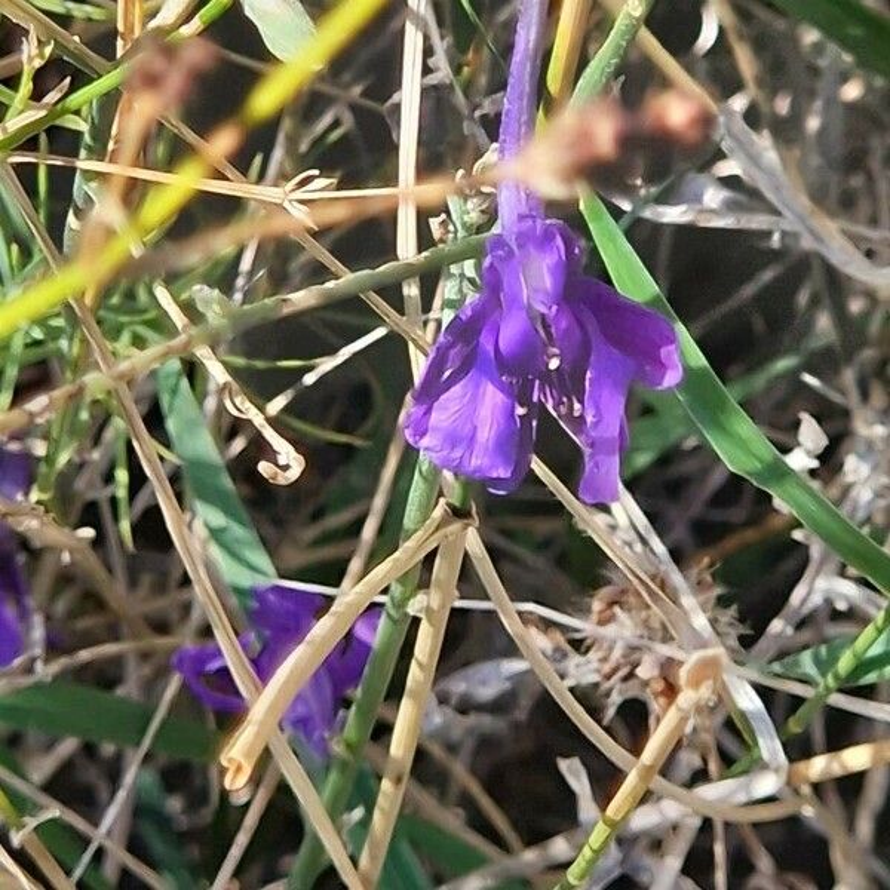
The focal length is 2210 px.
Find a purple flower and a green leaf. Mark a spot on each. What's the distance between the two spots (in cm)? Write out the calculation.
Purple flower: pixel (272, 650), depth: about 27.0 cm
Green leaf: pixel (212, 488), depth: about 28.2 cm
Offset in the image plane: about 2.1 cm
Depth offset = 28.2 - 27.0 = 1.2 cm
Straight-line distance = sqrt(offset in the image plane^2 + depth offset^2) = sqrt(2.1^2 + 1.2^2) = 2.4 cm
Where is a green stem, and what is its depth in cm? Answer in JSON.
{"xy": [395, 607], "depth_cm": 23.4}
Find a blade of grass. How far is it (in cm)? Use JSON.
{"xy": [730, 414], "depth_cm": 22.7}
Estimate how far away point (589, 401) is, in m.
0.208
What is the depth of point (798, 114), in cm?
33.7
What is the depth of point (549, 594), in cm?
35.0
